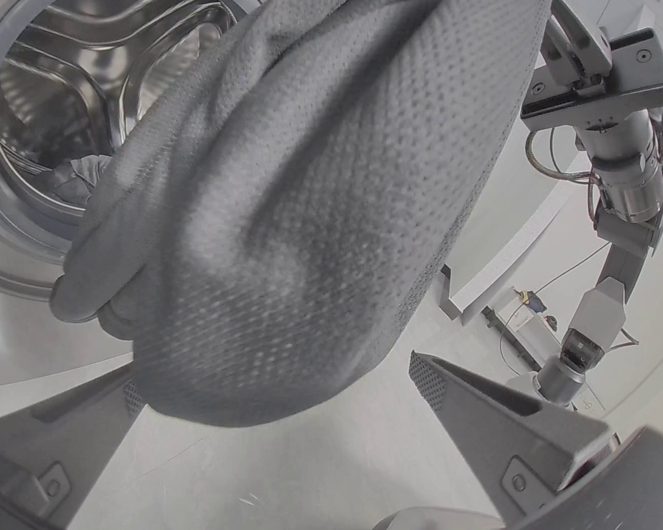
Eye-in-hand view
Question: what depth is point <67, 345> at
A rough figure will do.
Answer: That's 11 inches.

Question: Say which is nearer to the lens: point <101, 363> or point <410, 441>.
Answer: Point <101, 363>.

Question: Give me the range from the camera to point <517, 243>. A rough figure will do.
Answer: It's roughly 60 inches from the lens.

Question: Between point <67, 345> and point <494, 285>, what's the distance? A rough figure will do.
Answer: Best guess: 81 inches.

